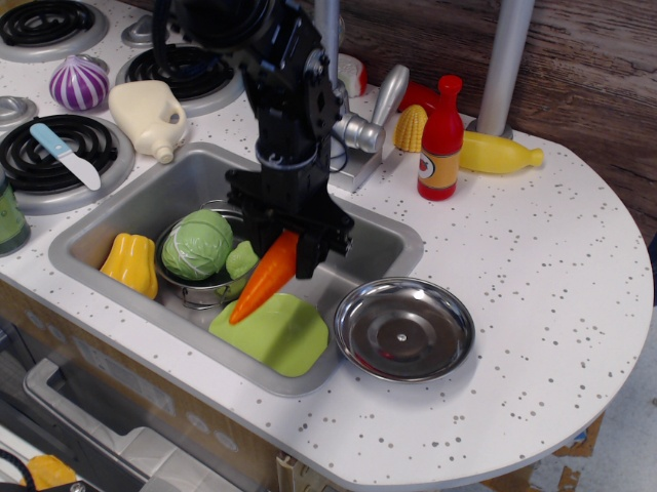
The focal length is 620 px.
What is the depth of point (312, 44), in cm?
33.0
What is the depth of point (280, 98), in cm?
37.6
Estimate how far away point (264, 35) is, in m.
0.27
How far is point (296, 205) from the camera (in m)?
0.42
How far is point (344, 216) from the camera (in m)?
0.42
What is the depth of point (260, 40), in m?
0.27
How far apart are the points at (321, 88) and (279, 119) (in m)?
0.03
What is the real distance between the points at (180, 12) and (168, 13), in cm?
1.1
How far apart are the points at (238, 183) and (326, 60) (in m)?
0.13
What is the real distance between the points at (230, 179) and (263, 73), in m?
0.14
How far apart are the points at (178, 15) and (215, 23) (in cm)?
2.9
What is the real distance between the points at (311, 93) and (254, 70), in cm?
3.9
